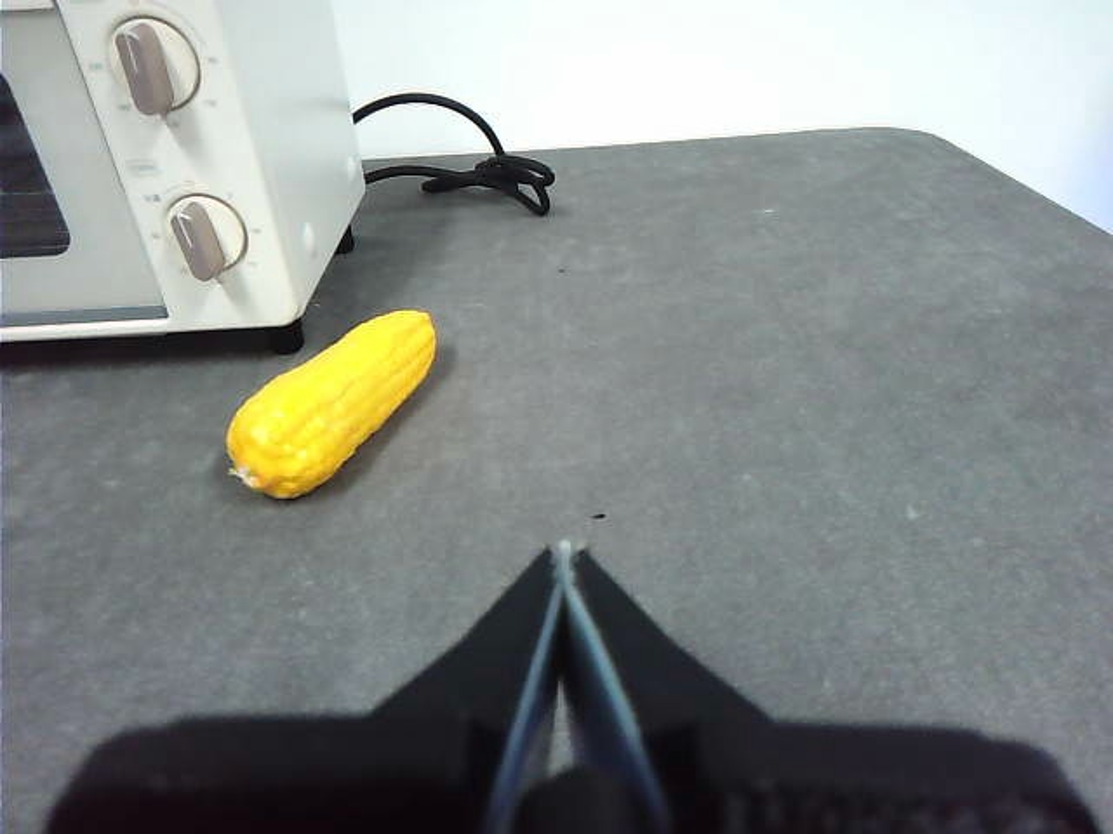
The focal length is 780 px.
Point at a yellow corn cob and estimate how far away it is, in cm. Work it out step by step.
Location: (303, 424)
Edges: (302, 366), (369, 433)
Size in the image = √((369 − 302)² + (433 − 366)²) = 95 px
Physical size ≈ 4.1 cm
Distance = focal length × physical size ÷ size in the image = 780 × 4.1 ÷ 95 = 33.7 cm
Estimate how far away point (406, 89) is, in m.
0.719
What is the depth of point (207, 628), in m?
0.274
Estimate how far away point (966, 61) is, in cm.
72.6
